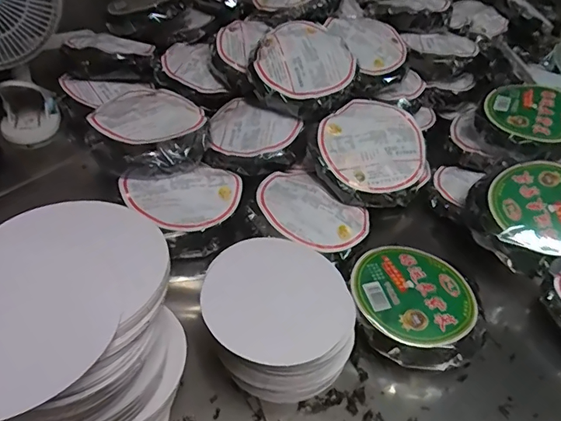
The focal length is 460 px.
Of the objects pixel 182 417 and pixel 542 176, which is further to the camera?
pixel 542 176

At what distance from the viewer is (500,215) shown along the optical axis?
58.3cm

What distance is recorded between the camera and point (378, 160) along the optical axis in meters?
0.60

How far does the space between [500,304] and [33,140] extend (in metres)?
0.73

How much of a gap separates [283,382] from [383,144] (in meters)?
0.34

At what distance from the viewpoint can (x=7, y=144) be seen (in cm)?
69.8

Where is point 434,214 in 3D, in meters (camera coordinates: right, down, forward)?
(0.229, 0.006, 0.675)

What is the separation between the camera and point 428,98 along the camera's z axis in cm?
82.6

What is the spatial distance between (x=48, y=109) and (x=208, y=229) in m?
0.38

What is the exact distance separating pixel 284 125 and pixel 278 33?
137mm

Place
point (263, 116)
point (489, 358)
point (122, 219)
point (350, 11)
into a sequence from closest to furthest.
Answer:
point (122, 219)
point (489, 358)
point (263, 116)
point (350, 11)

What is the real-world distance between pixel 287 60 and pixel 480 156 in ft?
1.11

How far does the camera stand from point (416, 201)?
690 millimetres

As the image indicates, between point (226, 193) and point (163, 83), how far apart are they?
27.3 cm

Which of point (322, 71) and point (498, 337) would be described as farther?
point (322, 71)

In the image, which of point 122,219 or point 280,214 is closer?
point 122,219

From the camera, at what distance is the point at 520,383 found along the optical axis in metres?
0.50

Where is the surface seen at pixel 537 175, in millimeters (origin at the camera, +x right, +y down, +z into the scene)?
(340, -47, 604)

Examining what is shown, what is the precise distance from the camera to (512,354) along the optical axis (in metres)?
0.53

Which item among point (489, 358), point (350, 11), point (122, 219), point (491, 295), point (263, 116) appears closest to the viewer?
point (122, 219)

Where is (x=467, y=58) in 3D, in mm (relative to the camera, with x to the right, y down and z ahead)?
(327, -266, 798)

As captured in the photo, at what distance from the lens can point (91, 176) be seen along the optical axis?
69.4 cm

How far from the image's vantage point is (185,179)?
0.58 meters
